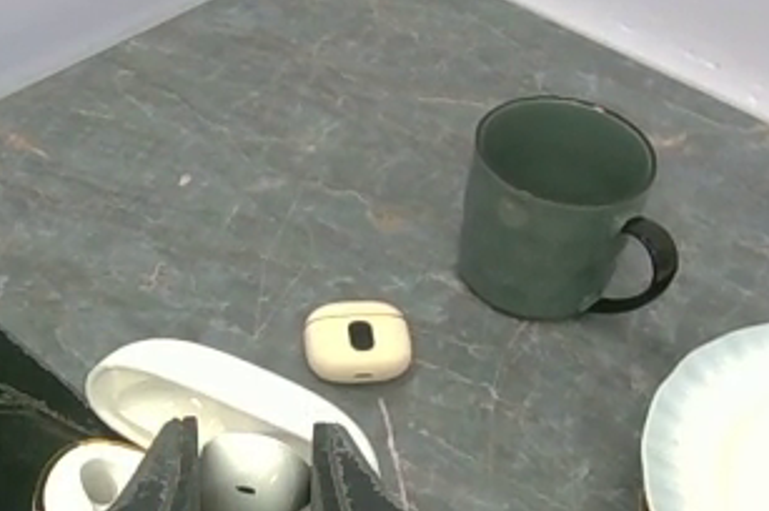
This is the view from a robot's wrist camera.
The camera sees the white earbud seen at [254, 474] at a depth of 14 cm.
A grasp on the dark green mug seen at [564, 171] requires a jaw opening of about 9 cm.
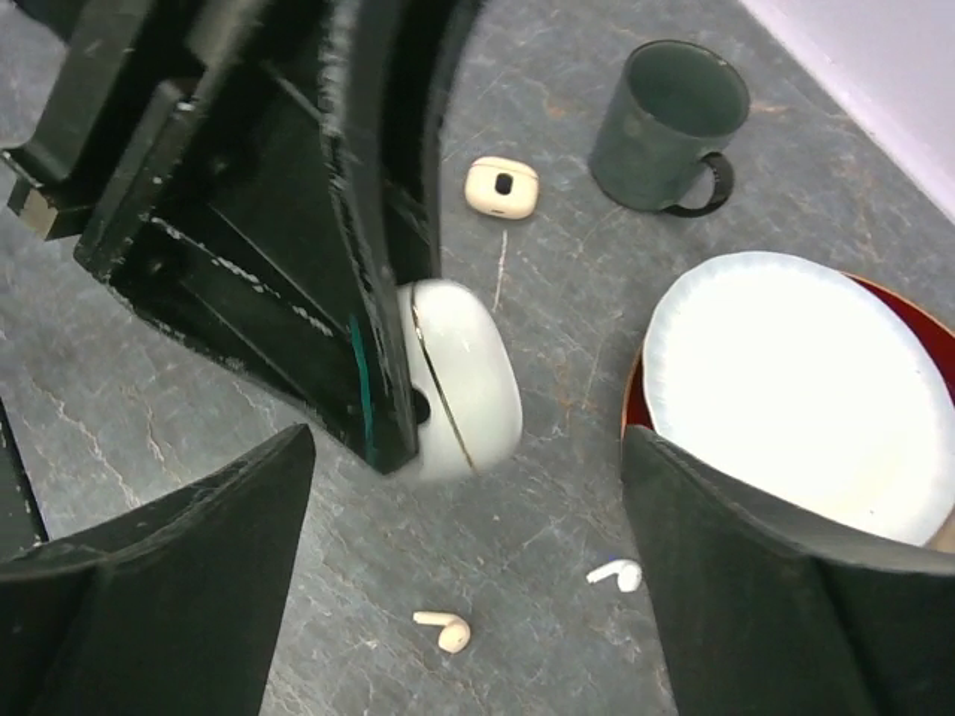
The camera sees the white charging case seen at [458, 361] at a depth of 14 cm.
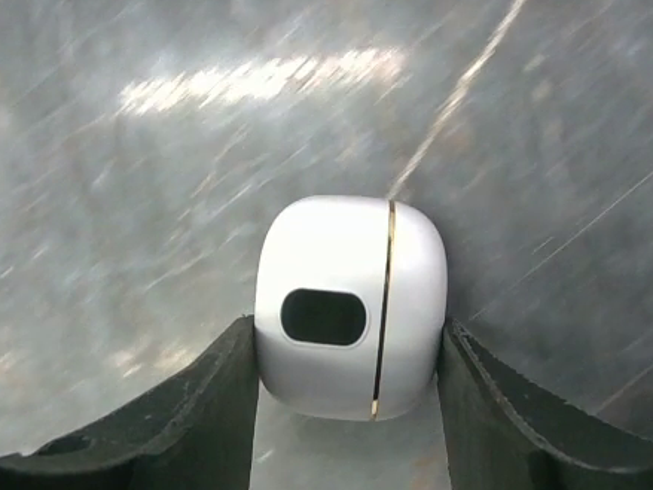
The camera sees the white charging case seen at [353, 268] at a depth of 13 cm.
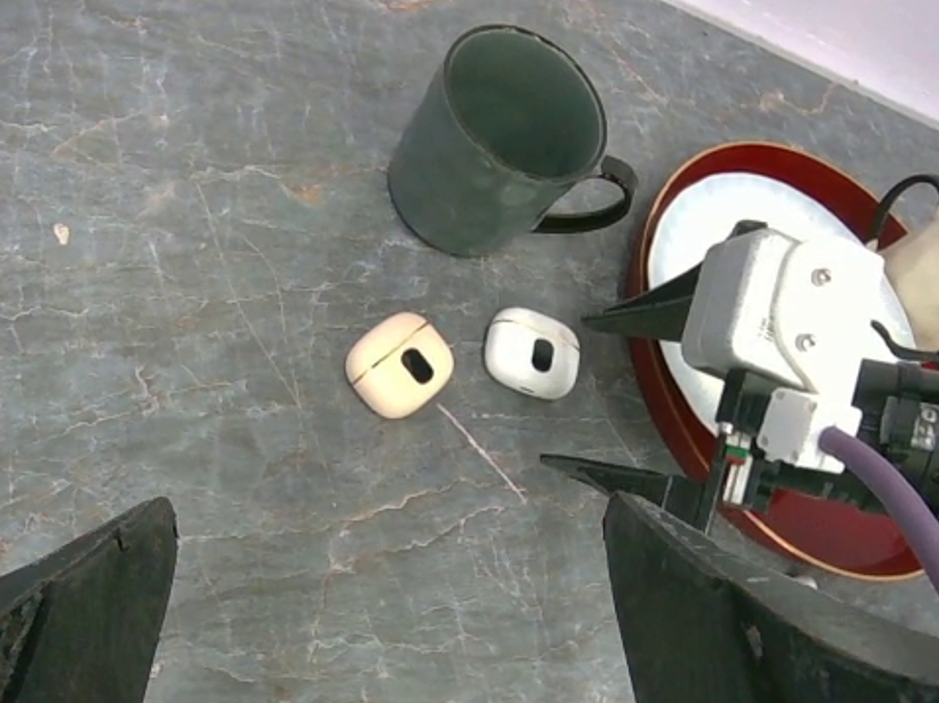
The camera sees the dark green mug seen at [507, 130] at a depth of 43 cm.
